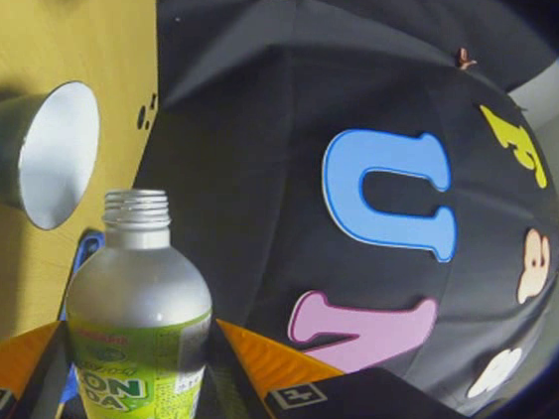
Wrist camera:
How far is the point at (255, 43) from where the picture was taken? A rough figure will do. Looks like 0.53 metres.
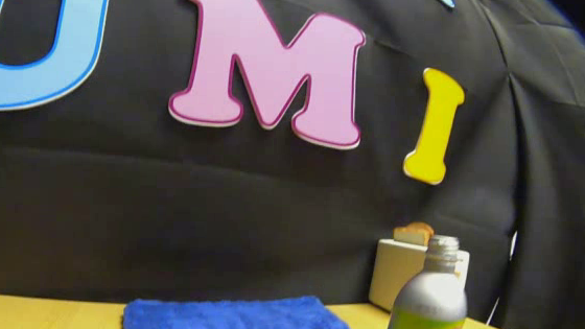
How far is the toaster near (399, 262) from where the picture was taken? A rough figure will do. Looks like 0.67 metres.
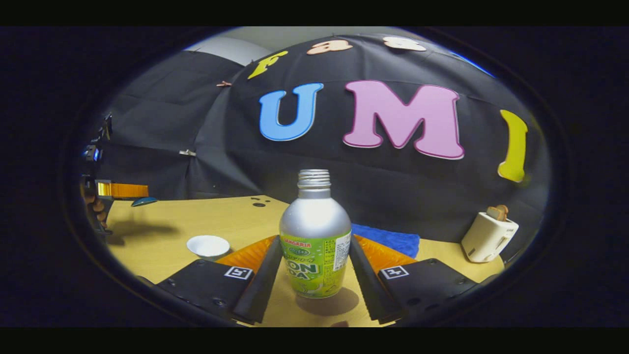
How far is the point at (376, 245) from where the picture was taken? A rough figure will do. Looks like 0.12 metres.
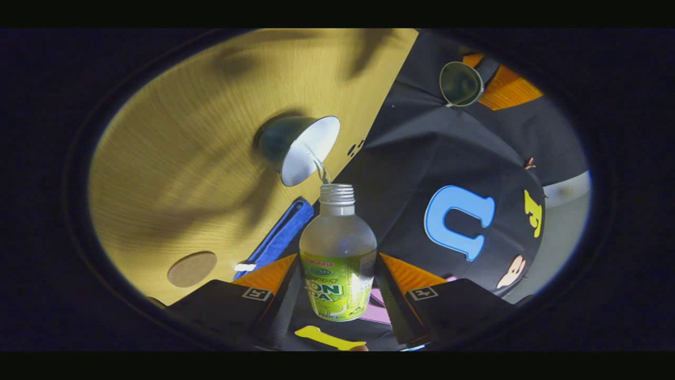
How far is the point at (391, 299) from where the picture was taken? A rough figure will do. Looks like 0.08 metres.
